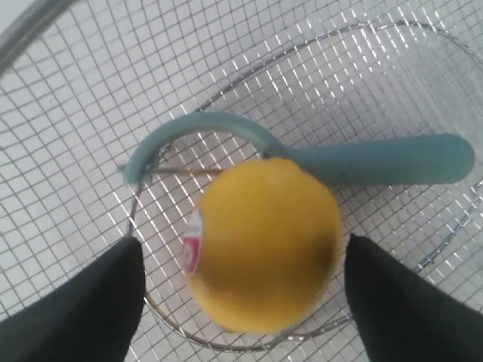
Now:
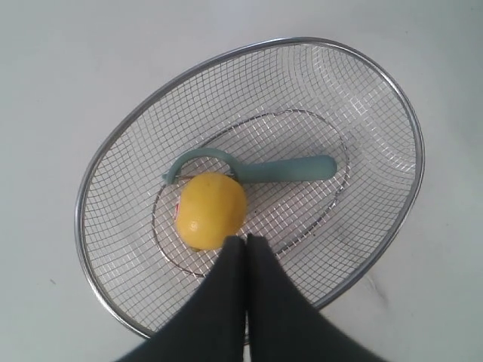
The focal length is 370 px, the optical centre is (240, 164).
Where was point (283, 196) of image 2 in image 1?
[371, 215]
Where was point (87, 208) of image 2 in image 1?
out of view
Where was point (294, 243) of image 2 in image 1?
hidden
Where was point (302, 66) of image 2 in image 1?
out of view
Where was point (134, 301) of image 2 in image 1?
out of view
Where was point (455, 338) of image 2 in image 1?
out of view
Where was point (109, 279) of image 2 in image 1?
hidden
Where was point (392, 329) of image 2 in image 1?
out of view
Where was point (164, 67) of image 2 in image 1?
out of view
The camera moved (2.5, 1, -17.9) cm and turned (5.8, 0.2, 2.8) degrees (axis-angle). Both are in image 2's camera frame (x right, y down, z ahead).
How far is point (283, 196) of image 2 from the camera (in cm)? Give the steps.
Same point in image 1: (371, 215)
Lens distortion: small
Without the rotation = (371, 215) rotated by (-5.8, -0.2, -2.8) degrees = (375, 247)
Shift in x = 375 − 283 = 92 px
Pixels from centre = 375 − 240 = 135 px
Depth = (focal length × move right − pixels from centre × move ahead) ÷ shift = (370 × 2.5 − 135 × (-17.9)) ÷ 92 = (925 − (-2416.5)) ÷ 92 = 3341.5 ÷ 92 = 36.3 cm
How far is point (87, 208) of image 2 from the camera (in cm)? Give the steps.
Same point in image 1: out of view, so can't triangulate
Depth by eye ≈ 27.4 cm
